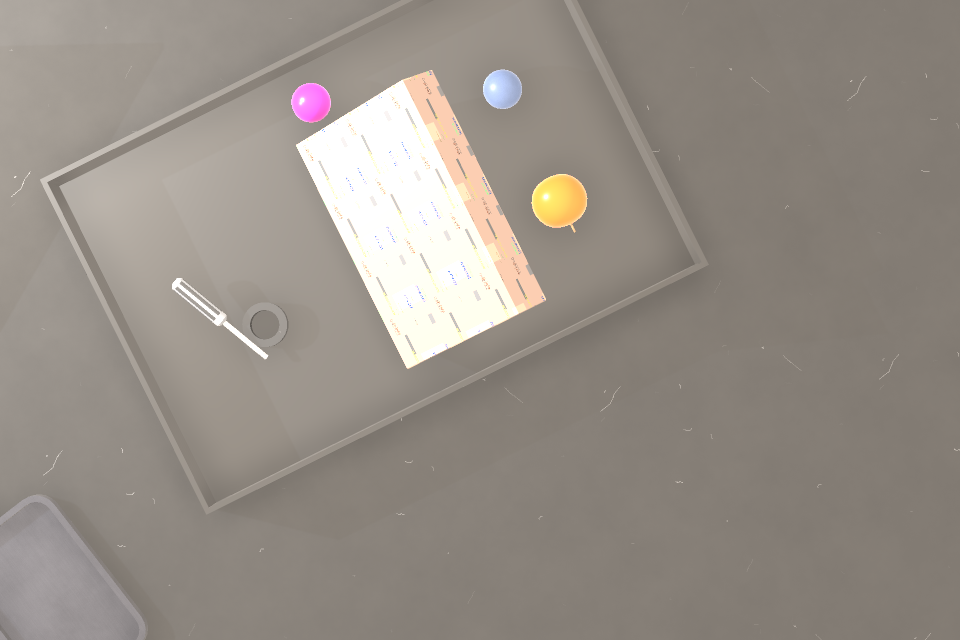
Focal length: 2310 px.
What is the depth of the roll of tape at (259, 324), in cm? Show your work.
Physical size ~ 5.0 cm
Edges: (242, 324), (288, 324)
Size in pixels = 288 - 242 = 46 px
Depth = focal length * physical size / size in pixels = 2310 * 5.0 / 46 = 251.1 cm
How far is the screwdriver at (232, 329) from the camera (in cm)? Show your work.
Physical size ~ 13.1 cm
Edges: (174, 281), (266, 357)
Size in pixels = sqrt((266 - 174)**2 + (357 - 281)**2) = 119 px
Depth = focal length * physical size / size in pixels = 2310 * 13.1 / 119 = 254.3 cm
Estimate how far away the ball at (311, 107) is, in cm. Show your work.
Physical size ~ 4.1 cm
Edges: (311, 83), (311, 121)
Size in pixels = 121 - 83 = 38 px
Depth = focal length * physical size / size in pixels = 2310 * 4.1 / 38 = 249.2 cm
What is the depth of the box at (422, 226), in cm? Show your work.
Physical size ~ 27.1 cm
Edges: (362, 104), (476, 334)
Size in pixels = sqrt((476 - 362)**2 + (334 - 104)**2) = 257 px
Depth = focal length * physical size / size in pixels = 2310 * 27.1 / 257 = 243.6 cm
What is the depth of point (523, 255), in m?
2.429
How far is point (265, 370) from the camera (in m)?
2.539
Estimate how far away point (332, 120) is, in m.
2.540
